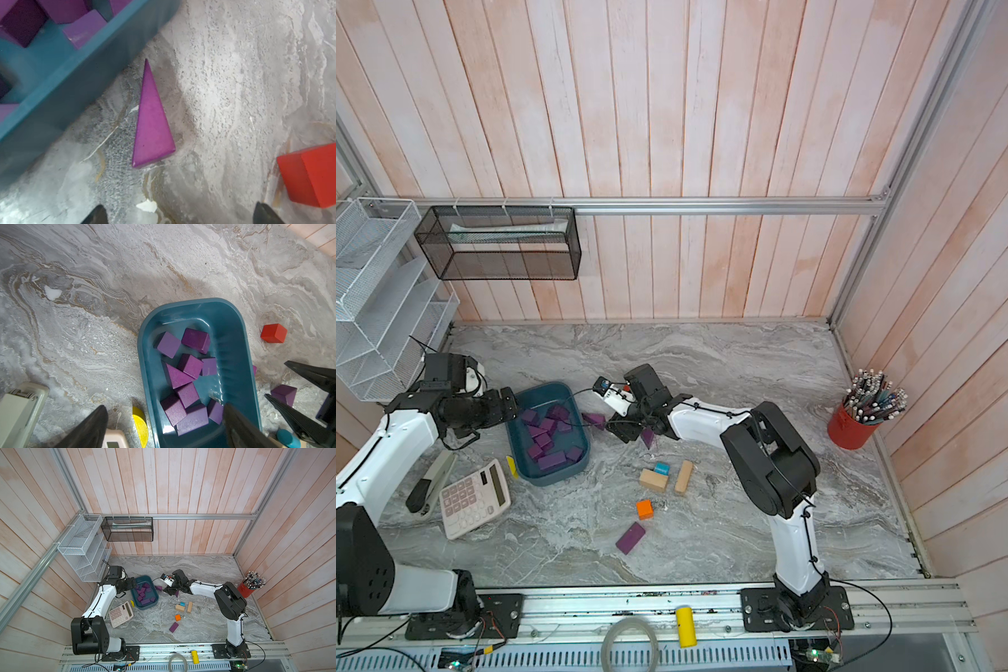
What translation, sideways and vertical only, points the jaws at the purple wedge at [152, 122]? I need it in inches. Slide 0.8 in to the left and 0.8 in up.
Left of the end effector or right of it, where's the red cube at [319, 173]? Going by the photo, right.
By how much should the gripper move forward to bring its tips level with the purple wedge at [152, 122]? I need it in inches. Close to 1.6 in.
